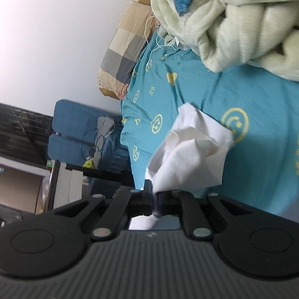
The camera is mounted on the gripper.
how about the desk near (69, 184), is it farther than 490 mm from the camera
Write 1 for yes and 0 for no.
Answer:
1
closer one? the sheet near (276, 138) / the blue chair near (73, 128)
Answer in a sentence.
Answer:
That's the sheet.
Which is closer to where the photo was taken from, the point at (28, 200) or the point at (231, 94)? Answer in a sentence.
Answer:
The point at (231, 94) is closer.
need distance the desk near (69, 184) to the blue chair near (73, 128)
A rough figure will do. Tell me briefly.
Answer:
Roughly 797 mm.
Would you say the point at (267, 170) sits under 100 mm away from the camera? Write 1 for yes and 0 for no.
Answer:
0
